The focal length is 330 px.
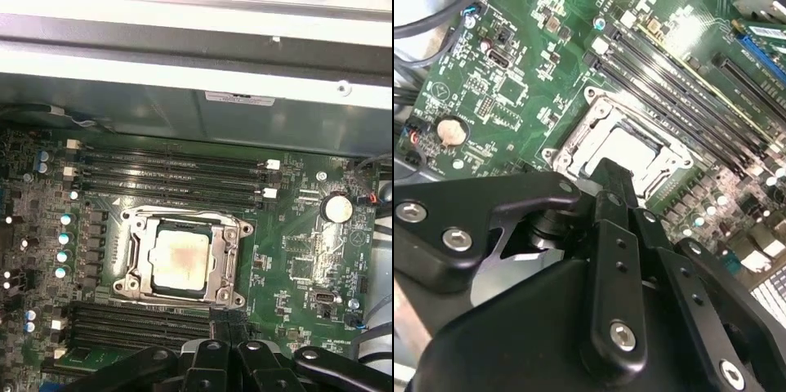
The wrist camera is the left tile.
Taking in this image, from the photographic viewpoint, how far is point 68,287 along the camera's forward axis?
26.1cm

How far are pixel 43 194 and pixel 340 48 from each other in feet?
0.78

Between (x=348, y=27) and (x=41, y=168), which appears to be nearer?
(x=348, y=27)

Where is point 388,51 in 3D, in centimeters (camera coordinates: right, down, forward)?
(5.9, -4.4, 9.6)

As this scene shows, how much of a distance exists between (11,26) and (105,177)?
0.516 feet

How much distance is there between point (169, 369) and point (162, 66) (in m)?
0.10

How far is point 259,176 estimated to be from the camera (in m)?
0.24

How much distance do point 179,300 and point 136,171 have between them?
10.7 centimetres

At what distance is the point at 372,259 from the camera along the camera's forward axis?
25.5 centimetres

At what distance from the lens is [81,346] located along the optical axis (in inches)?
10.10

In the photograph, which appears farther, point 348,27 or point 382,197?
point 382,197

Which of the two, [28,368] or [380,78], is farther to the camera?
[28,368]

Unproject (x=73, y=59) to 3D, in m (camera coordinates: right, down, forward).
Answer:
(-0.039, -0.044, 0.105)

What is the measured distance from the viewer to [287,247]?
24.8 centimetres

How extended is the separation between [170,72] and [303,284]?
20.2 cm

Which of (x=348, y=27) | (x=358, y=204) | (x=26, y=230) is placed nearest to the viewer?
(x=348, y=27)

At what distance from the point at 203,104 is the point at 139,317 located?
17.6 cm

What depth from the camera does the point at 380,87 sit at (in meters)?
0.10

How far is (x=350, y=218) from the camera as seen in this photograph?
243 millimetres

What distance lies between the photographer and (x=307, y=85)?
0.327 ft

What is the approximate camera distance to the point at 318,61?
98 millimetres

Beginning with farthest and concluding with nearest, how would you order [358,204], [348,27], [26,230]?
1. [26,230]
2. [358,204]
3. [348,27]

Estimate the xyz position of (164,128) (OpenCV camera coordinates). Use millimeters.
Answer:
(-21, -46, 225)
